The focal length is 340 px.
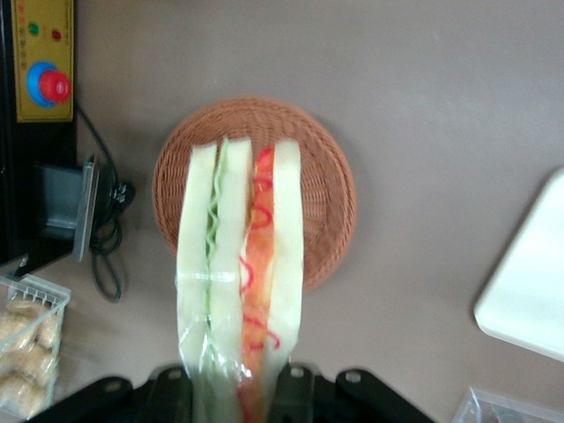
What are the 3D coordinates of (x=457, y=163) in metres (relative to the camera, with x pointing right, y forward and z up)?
(0.236, 0.464, 0.071)

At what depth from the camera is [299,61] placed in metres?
0.459

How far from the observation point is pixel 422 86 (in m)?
0.444

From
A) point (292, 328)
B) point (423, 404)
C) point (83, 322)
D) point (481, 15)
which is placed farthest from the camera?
point (83, 322)

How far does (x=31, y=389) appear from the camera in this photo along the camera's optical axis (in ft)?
2.046

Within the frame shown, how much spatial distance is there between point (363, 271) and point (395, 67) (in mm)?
294

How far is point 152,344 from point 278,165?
24.12 inches

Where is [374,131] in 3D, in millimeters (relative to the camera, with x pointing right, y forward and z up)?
(123, 469, 116)

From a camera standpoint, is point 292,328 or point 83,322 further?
point 83,322

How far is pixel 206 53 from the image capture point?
47.5 centimetres

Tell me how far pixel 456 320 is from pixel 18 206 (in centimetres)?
65.7

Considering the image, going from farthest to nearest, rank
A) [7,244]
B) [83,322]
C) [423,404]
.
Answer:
[83,322], [423,404], [7,244]

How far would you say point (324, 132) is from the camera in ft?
1.409

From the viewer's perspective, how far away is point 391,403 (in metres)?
0.100

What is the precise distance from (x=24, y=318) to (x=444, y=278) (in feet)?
2.305

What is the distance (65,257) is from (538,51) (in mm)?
780

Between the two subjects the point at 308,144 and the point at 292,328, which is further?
the point at 308,144

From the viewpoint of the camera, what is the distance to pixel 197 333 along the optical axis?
0.117m

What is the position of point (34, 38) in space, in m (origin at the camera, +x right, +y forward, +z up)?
(-0.313, 0.427, 0.223)

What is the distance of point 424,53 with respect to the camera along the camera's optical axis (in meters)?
0.433

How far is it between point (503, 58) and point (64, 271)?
76.3 centimetres

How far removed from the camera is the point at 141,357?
651mm

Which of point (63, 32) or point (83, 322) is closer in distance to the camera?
point (63, 32)
